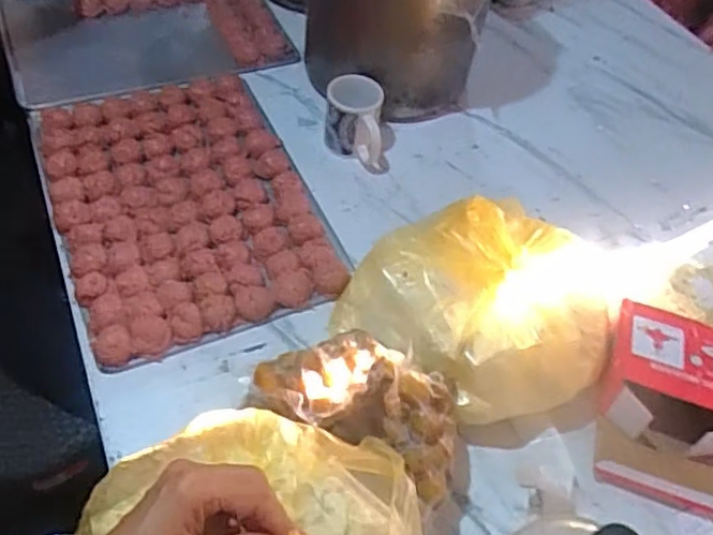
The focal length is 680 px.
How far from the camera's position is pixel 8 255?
1046mm

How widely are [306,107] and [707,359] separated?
64.8 cm

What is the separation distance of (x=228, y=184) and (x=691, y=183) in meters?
0.719

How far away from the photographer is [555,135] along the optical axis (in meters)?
1.101

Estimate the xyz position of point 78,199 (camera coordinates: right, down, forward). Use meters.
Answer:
(-0.357, -0.088, 0.860)

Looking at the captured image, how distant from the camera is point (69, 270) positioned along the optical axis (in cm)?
81.5

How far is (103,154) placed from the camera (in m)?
0.911

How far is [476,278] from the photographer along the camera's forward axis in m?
0.733

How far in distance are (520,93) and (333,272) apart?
514 millimetres

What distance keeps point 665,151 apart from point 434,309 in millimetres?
620

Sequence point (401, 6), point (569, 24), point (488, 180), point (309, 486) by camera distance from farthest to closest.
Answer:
point (569, 24), point (488, 180), point (401, 6), point (309, 486)

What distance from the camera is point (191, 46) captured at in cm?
112.6

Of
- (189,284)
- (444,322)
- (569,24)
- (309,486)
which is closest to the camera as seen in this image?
(309,486)

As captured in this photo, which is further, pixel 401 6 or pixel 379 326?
pixel 401 6

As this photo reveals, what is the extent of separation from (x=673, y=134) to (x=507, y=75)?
288mm

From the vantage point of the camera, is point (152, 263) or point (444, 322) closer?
point (444, 322)

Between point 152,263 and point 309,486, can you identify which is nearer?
point 309,486

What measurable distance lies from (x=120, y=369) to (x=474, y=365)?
0.387m

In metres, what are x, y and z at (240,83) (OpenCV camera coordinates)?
(-0.183, -0.292, 1.050)

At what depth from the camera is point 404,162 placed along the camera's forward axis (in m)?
1.005

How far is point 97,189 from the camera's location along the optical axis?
872 mm

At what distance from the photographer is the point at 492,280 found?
72.9cm

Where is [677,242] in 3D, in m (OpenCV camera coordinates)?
(0.461, -0.037, 0.985)
